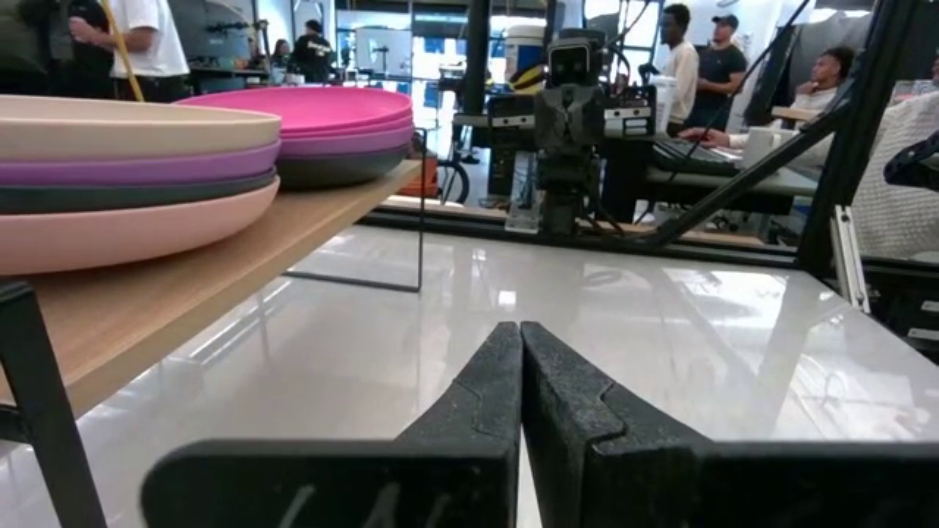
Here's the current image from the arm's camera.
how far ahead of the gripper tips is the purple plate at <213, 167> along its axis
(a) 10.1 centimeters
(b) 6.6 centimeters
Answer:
a
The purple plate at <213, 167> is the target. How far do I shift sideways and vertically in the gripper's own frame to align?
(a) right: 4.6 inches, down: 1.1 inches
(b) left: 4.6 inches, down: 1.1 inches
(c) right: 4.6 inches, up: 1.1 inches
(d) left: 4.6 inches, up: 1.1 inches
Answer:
d
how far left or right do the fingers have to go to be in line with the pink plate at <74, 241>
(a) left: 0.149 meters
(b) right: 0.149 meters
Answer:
a
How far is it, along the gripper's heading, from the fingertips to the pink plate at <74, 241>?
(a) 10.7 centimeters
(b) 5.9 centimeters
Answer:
b
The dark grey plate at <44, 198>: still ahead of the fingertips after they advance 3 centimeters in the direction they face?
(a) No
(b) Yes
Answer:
b
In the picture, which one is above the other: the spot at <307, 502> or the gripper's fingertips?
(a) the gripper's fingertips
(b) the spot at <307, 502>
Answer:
a
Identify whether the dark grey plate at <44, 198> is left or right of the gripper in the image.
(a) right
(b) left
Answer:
b
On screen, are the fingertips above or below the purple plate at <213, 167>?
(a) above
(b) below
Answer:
b
